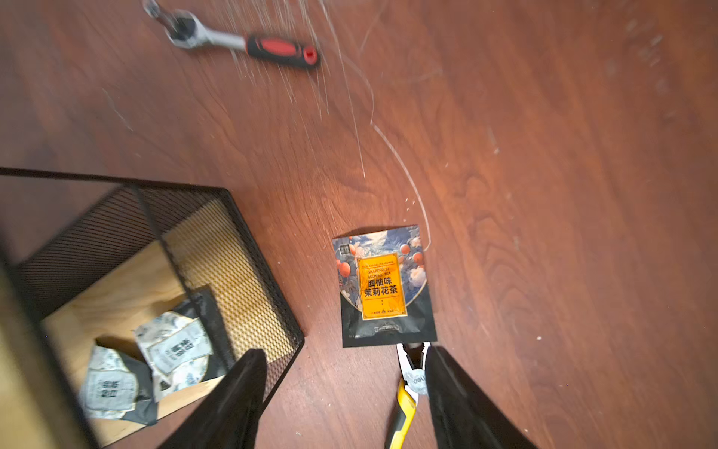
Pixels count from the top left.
Input: The gripper needs to line up with the red-handled ratchet wrench at <241, 40>; what side-to-side move does that take in centimetres?
Output: left 9.9
Input: What's the approach distance from the fingertips to the orange label at <382, 286> in centimetres?
Output: 10.5
Input: How far left/right must the TCP travel to sit in line with the orange label at <382, 286> in centimetres?
Output: right 2.6
Input: you need to point at the red-handled ratchet wrench at <241, 40> - up or down in your camera picture?
Output: up
Input: If the gripper moves 40 cm in the direction it points, is it still short of the red-handled ratchet wrench at <241, 40>, or not?
Output: No.
